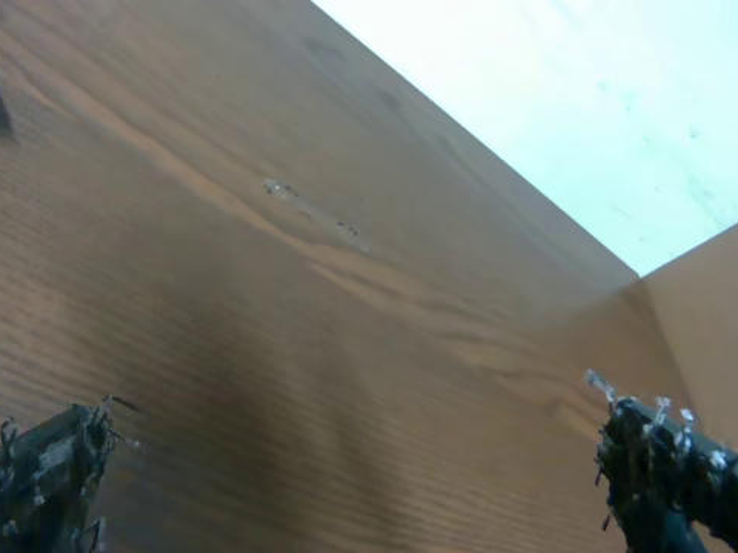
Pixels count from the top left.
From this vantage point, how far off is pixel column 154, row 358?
It's roughly 201 mm from the lens.
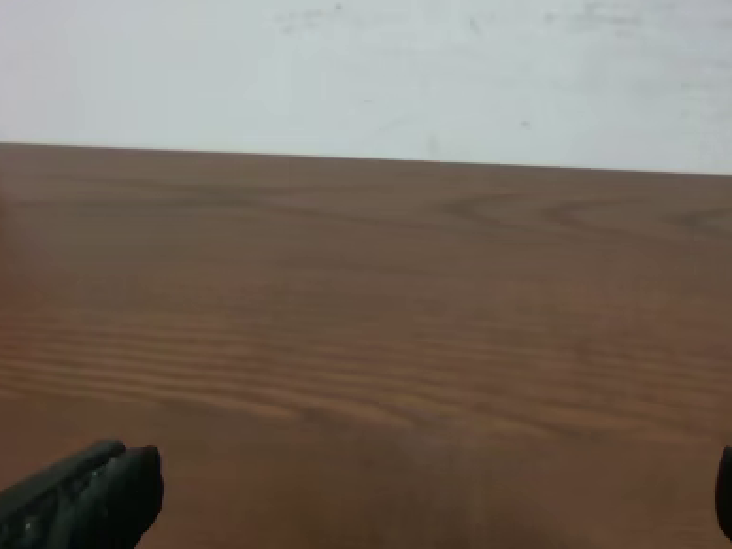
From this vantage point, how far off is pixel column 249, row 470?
It's roughly 312 mm from the lens.
